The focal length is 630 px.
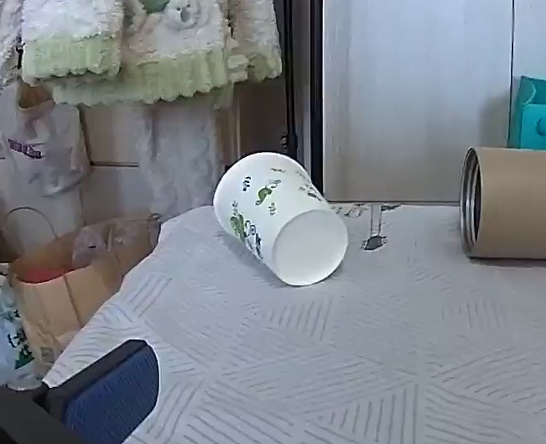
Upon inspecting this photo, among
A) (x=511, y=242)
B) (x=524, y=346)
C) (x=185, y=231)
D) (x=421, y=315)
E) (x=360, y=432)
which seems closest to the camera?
(x=360, y=432)

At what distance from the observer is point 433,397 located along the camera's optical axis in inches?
10.70

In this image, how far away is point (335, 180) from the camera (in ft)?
3.79

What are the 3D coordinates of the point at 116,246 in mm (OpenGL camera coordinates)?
(-283, -44, -1104)

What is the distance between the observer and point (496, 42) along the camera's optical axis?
103.3 centimetres

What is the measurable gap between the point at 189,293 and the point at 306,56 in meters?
0.91

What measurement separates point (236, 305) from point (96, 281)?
72.4 cm

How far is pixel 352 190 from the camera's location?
3.792 feet

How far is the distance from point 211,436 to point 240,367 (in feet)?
0.19

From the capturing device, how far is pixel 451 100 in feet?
3.54

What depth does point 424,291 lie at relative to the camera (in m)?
0.38

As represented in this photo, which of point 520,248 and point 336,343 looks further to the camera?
point 520,248

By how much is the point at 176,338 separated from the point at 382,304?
12.1cm

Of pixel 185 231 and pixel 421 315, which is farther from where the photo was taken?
pixel 185 231

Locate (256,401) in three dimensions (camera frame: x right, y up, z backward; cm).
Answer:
(-0.9, -8.1, -27.6)

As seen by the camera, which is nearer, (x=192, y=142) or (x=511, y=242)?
(x=511, y=242)

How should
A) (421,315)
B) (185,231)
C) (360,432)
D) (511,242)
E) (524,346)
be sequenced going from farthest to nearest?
(185,231) → (511,242) → (421,315) → (524,346) → (360,432)

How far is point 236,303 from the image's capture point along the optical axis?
37.0 centimetres

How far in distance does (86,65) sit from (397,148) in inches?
24.81

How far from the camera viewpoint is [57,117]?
1250mm

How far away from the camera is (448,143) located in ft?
3.62

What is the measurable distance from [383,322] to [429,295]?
0.145ft

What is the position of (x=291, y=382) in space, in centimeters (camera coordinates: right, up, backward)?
(0.8, -7.6, -29.2)
